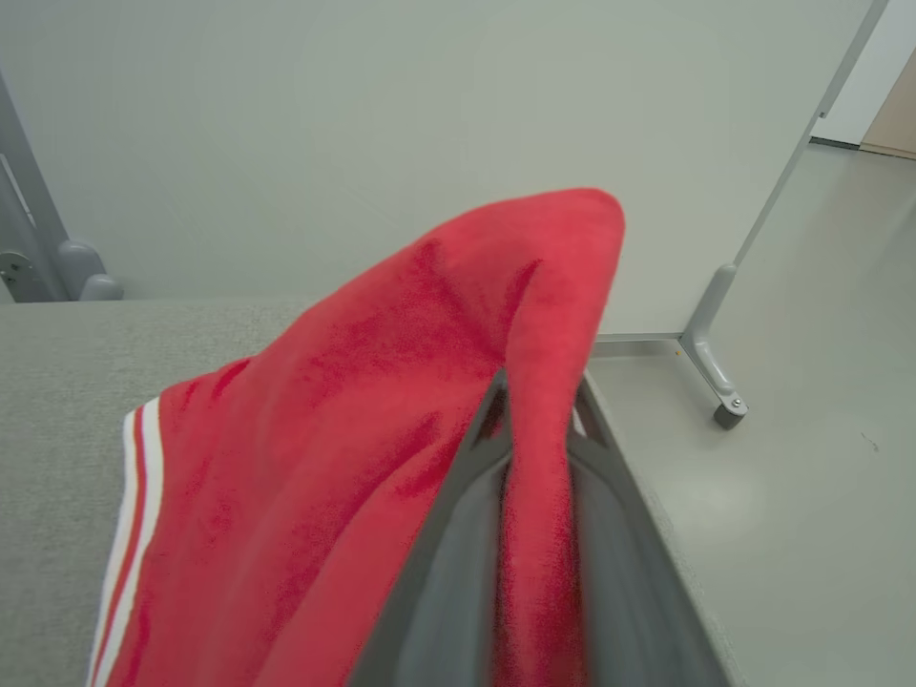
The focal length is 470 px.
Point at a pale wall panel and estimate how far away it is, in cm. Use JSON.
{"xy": [339, 114], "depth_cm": 53.2}
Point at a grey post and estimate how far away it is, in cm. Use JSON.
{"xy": [7, 191], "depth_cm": 48.2}
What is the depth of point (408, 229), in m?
0.644
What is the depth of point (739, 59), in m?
0.616
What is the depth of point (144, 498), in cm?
17.0
